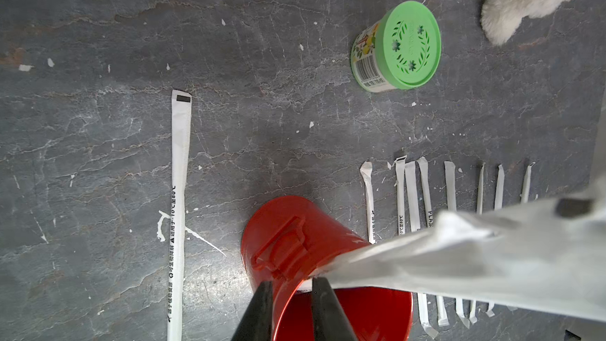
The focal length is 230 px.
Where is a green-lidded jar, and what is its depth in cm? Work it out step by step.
Location: (394, 58)
Edge pixels: (376, 23), (422, 84)
Span in the image = sqrt((422 - 376)**2 + (84 - 23)**2) = 76 px
Actual span ~ 6.7 cm
Depth = focal length * actual span / span in the image = 230 * 6.7 / 76 = 20.3 cm
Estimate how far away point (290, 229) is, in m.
0.159
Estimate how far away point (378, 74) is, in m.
0.214
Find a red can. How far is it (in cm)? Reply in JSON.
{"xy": [292, 241], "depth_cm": 14.7}
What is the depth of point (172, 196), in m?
0.196
